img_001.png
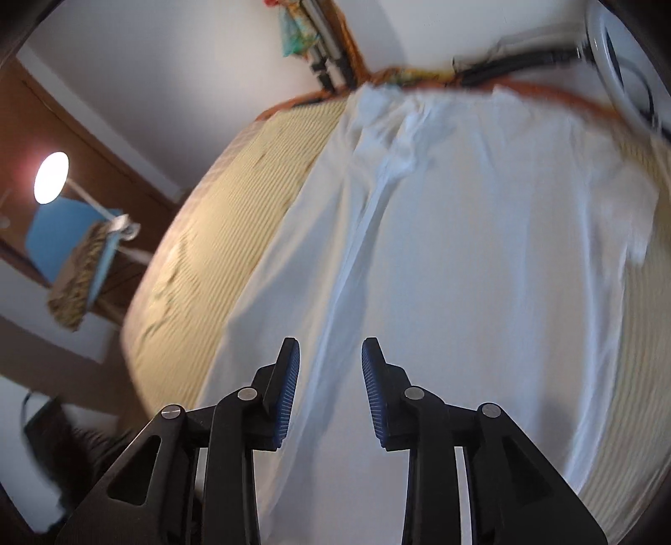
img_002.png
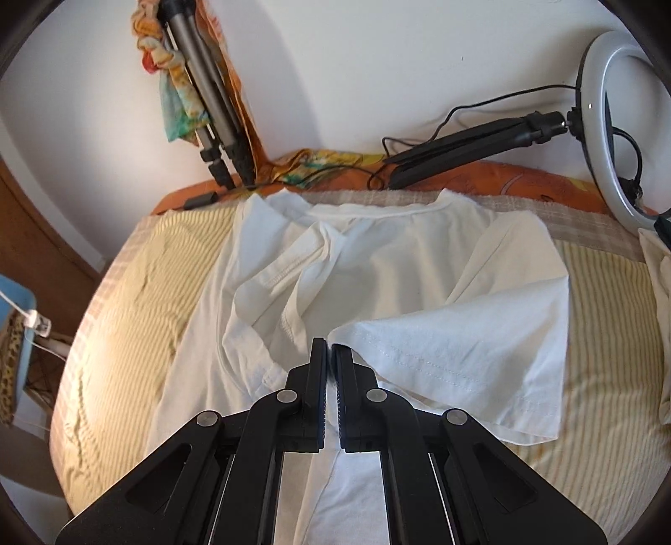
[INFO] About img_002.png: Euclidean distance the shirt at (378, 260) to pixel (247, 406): 13.9 centimeters
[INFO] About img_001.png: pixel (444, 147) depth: 20.8 centimeters
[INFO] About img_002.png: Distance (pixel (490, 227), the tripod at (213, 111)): 31.0 centimeters
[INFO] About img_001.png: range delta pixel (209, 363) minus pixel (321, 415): 7.2 centimeters
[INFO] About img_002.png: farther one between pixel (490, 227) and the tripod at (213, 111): the tripod at (213, 111)
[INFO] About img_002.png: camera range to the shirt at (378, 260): 19.3 centimeters
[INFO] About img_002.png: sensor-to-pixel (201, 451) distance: 5.1 centimeters
